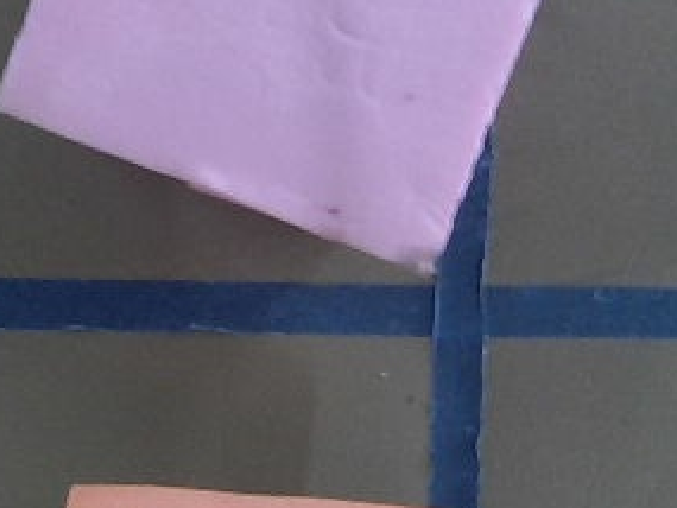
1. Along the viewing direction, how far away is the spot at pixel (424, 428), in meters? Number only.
0.216
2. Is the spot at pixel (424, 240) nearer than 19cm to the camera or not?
yep
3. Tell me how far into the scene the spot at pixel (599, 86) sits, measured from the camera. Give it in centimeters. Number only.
21.1
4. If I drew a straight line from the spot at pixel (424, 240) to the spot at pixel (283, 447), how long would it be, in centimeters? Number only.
7.7
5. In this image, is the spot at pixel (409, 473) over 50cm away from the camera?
nope
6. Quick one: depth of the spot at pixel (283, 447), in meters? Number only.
0.212
